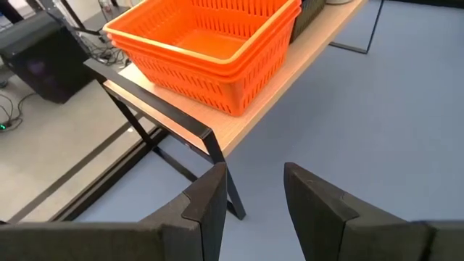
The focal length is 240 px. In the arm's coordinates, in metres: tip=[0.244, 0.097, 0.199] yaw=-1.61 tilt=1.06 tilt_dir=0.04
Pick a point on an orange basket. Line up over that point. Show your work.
Orange basket: pixel (205, 46)
Spot straight below the gripper: below the image
Gap right in the image ≈ -0.051 m
Gap up in the image ≈ 0.199 m
Image right, in the arm's axes = (cos(yaw), sin(yaw)) = (cos(-1.61), sin(-1.61)) = (-0.039, -0.999)
Image up, in the arm's axes = (-sin(yaw), cos(yaw)) = (0.999, -0.039)
Move = gap right × image right + gap up × image up = -0.051 × (-0.039, -0.999) + 0.199 × (0.999, -0.039) = (0.201, 0.043) m
Goal = tip + move = (0.244, 0.097) + (0.201, 0.043) = (0.445, 0.140) m
Length of the move = √(0.201² + 0.043²) = 0.206 m
Lined up before moving (within 0.02 m)? 0.206 ≥ 0.02, so no
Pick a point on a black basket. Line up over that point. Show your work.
Black basket: pixel (305, 18)
Spot straight below the gripper: below the image
Gap right in the image ≈ 0.065 m
Gap up in the image ≈ 0.208 m
Image right, in the arm's axes = (cos(yaw), sin(yaw)) = (cos(-1.61), sin(-1.61)) = (-0.039, -0.999)
Image up, in the arm's axes = (-sin(yaw), cos(yaw)) = (0.999, -0.039)
Move = gap right × image right + gap up × image up = 0.065 × (-0.039, -0.999) + 0.208 × (0.999, -0.039) = (0.205, -0.073) m
Goal = tip + move = (0.244, 0.097) + (0.205, -0.073) = (0.449, 0.024) m
Length of the move = √(0.205² + (-0.073)²) = 0.218 m
Lined up before moving (within 0.02 m)? 0.218 ≥ 0.02, so no
